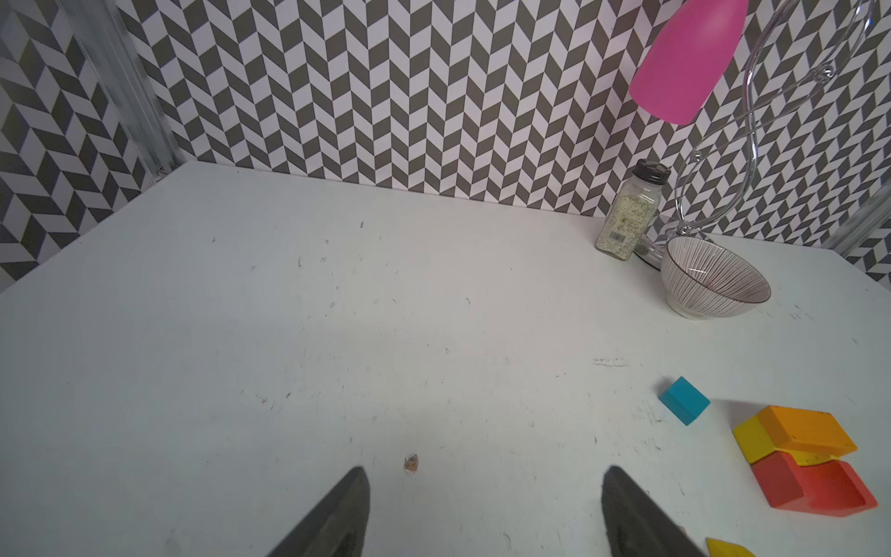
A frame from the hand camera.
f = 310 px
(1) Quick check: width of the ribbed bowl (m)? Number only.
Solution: 0.118
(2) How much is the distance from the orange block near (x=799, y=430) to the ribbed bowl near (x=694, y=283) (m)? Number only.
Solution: 0.148
